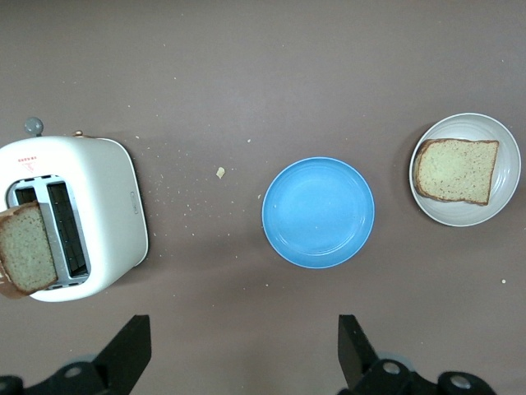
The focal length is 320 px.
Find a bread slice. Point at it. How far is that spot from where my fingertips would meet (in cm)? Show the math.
Where the fingertips would meet: at (245, 321), depth ≈ 16.4 cm
Bread slice: at (454, 168), depth ≈ 55.6 cm
Ahead = object depth − fingertip depth = 55.6 − 16.4 = 39.2 cm
Right of the fingertips ≈ 34.2 cm
Down from the fingertips ≈ -12.0 cm
Total distance = √(ahead² + right² + down²) = √(39.2² + 34.2² + (-12.0)²) = 53.4 cm
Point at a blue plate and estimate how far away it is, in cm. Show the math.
Location: (318, 203)
Edge pixels: (262, 212), (374, 212)
Apparent size = 374 − 262 = 112 px
Actual size ≈ 19.9 cm
Distance from the camera = focal length × actual size / apparent size = 320 × 19.9 / 112 = 56.9 cm
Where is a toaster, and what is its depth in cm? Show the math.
Location: (79, 176)
Edge pixels: (55, 136), (90, 295)
Apparent size = √((90 − 55)² + (295 − 136)²) = 163 px
Actual size ≈ 21.5 cm
Distance from the camera = focal length × actual size / apparent size = 320 × 21.5 / 163 = 42.2 cm
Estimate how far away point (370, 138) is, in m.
0.569
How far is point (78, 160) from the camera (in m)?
0.409
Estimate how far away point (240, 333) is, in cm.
61.2
